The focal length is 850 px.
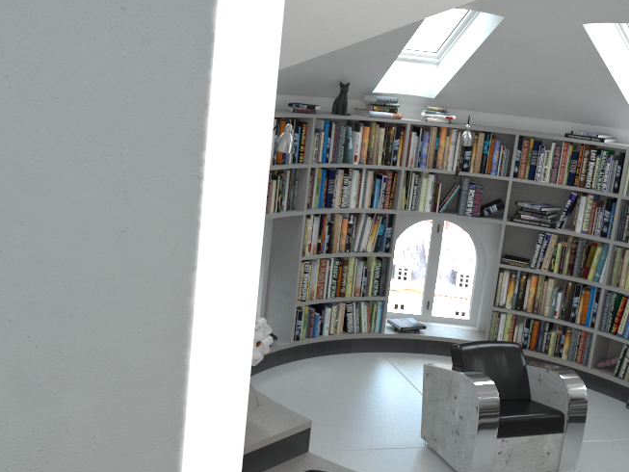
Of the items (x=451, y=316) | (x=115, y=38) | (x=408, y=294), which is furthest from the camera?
(x=408, y=294)

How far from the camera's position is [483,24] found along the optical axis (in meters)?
6.57

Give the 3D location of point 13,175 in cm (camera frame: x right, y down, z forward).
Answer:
(-69, -14, 195)

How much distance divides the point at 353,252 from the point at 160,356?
5173mm

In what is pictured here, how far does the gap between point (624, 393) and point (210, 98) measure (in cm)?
589

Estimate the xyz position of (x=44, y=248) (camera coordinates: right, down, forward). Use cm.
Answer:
(-63, 3, 200)

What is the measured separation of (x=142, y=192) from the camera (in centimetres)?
204

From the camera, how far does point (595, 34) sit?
20.5 ft

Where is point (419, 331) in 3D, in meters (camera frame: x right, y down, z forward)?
(0.94, 0.86, 7.64)

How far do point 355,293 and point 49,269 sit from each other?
5.47 m

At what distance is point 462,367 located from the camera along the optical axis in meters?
5.66

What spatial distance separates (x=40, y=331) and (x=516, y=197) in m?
6.09

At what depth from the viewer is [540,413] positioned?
5395mm

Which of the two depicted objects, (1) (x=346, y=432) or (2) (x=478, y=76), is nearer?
(1) (x=346, y=432)

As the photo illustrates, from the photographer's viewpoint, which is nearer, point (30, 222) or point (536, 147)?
point (30, 222)

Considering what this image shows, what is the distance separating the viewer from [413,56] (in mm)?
7217

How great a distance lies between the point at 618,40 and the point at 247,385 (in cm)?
526

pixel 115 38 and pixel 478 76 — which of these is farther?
pixel 478 76

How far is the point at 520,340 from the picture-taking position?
751 cm

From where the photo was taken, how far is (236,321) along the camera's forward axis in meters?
2.18

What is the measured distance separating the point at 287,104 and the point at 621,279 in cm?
308

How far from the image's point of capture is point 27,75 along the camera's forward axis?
191 cm

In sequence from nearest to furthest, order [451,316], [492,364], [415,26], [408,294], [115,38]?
[115,38] < [492,364] < [415,26] < [451,316] < [408,294]
